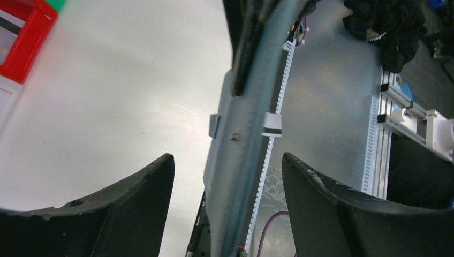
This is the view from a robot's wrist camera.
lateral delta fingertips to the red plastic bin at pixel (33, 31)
10.6 in to the left.
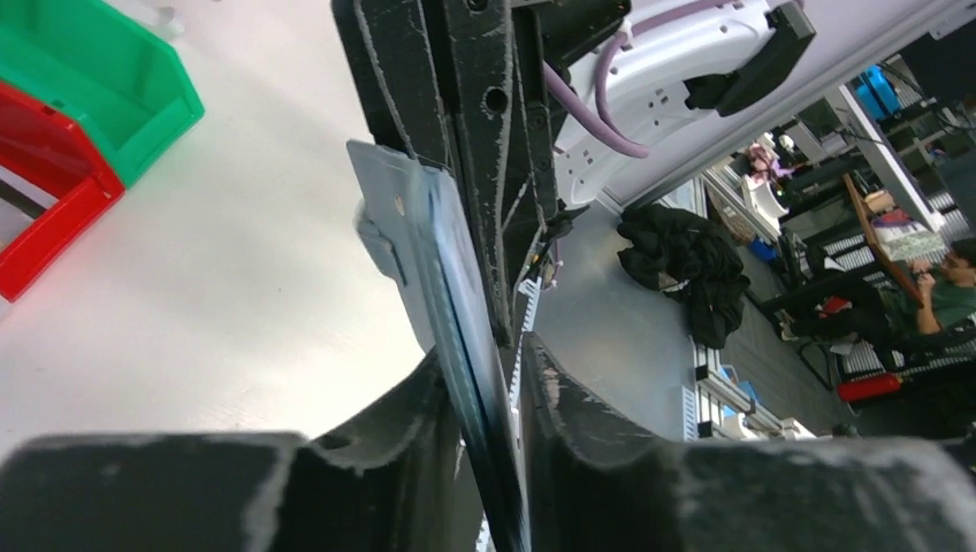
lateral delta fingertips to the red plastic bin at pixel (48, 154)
13.5 in to the left.
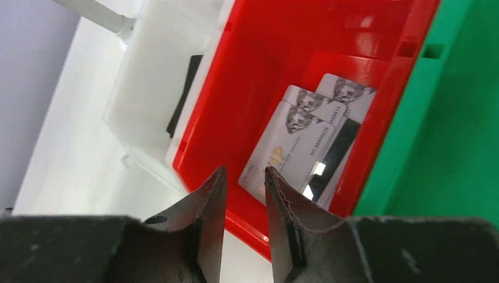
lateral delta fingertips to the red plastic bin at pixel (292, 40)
1.5 in to the right.
